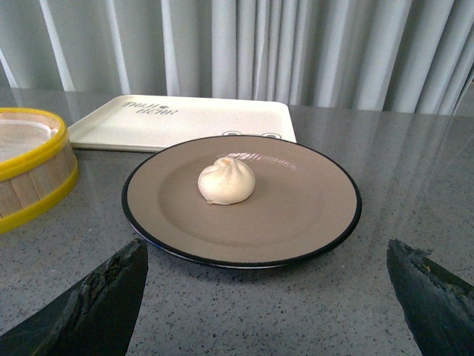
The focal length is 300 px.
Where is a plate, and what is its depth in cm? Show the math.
Pixel: (301, 209)
Opposite edges: (122, 202), (361, 202)
Size in the image = 361 - 122 = 239 px
Physical size ≈ 21.2 cm
Distance = focal length × physical size / size in the image = 300 × 21.2 / 239 = 26.6 cm
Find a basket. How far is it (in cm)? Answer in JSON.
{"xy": [38, 176], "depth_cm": 30.4}
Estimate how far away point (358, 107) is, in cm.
71.0
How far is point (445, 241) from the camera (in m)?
0.295
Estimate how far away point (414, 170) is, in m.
0.425
